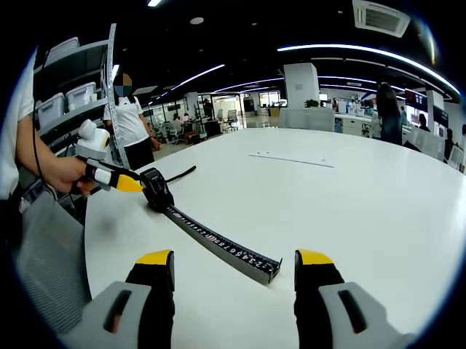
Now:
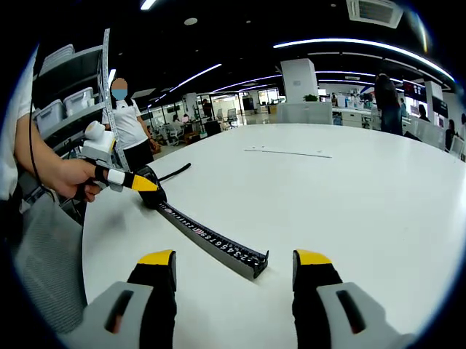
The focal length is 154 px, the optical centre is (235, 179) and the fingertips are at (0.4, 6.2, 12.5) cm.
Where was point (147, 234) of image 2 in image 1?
[153, 237]
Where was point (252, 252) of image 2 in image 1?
[266, 259]
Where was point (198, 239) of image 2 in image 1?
[211, 246]
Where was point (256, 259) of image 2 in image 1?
[270, 266]
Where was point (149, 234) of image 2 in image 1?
[156, 237]
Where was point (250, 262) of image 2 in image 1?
[265, 269]
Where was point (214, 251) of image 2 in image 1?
[229, 258]
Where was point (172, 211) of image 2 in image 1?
[182, 216]
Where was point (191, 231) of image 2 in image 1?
[204, 238]
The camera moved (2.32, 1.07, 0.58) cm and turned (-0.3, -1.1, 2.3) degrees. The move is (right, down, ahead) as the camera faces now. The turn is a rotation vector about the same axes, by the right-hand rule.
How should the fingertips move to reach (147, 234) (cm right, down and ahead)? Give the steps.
Same point in image 1: (153, 237)
Lens distortion: too large to triangulate
Estimated depth ≈ 21.7 cm
Right of the camera ≈ -14.9 cm
Down from the camera ≈ 9.3 cm
From the fingertips = (right, down, depth) − fingertips = (-14.9, 9.3, 21.7) − (0.4, 6.2, 12.5) = (-15.3, 3.1, 9.2) cm
Between the fingers? no
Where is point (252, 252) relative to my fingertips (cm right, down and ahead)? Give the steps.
Same point in image 1: (266, 259)
Lens distortion: too large to triangulate
Estimated depth ≈ 14.8 cm
Right of the camera ≈ 1.8 cm
Down from the camera ≈ 7.7 cm
From the fingertips = (right, down, depth) − fingertips = (1.8, 7.7, 14.8) − (0.4, 6.2, 12.5) = (1.4, 1.5, 2.3) cm
Between the fingers? no
